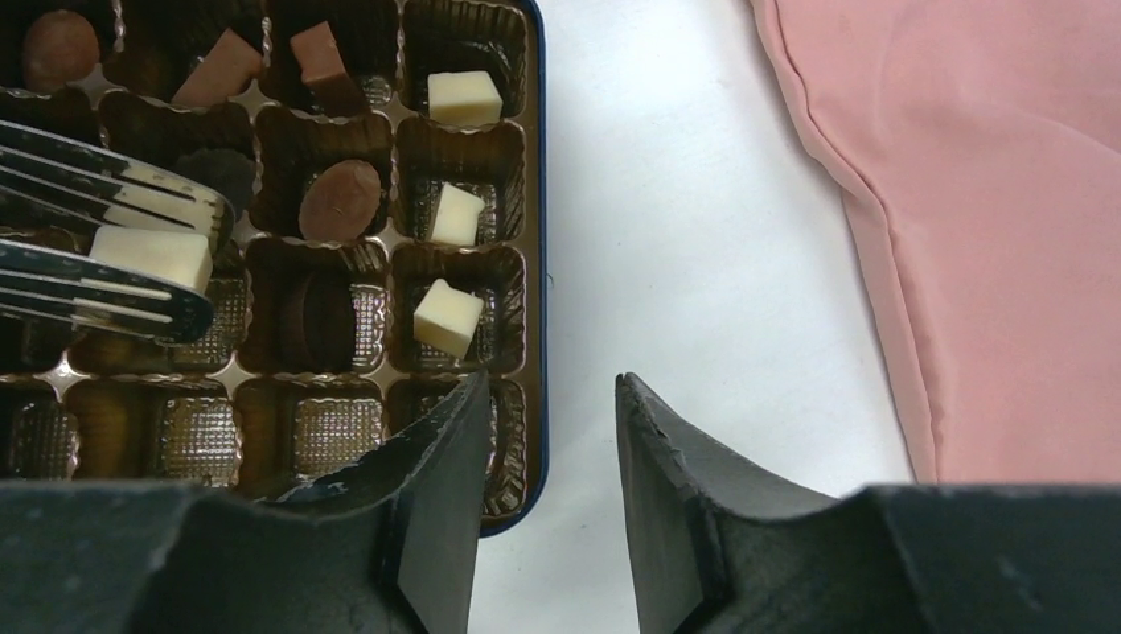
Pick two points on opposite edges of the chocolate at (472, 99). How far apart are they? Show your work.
Real span ≈ 2.7 cm
Opposite edges: (429, 101), (502, 98)
Span in the image = √((502 − 429)² + (101 − 98)²) = 73 px
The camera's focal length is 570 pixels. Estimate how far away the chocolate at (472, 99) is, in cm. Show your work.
Depth = focal length × real span ÷ span in the image = 570 × 2.7 ÷ 73 = 21.1 cm
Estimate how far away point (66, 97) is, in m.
0.169
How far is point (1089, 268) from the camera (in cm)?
25.8
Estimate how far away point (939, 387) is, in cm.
24.6
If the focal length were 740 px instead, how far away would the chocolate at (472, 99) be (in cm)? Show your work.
Depth = focal length × real span ÷ span in the image = 740 × 2.7 ÷ 73 = 27.4 cm
